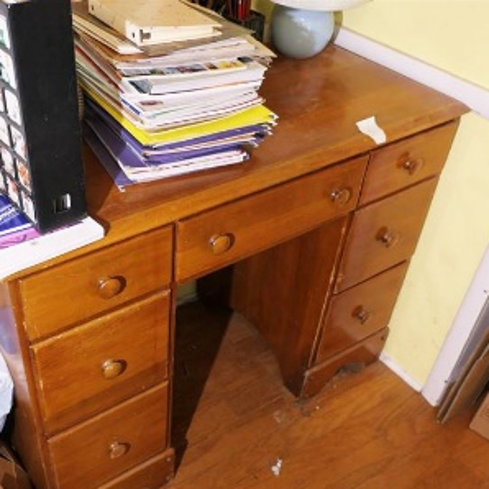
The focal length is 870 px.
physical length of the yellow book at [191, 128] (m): 0.31
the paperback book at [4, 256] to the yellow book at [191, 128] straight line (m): 0.37
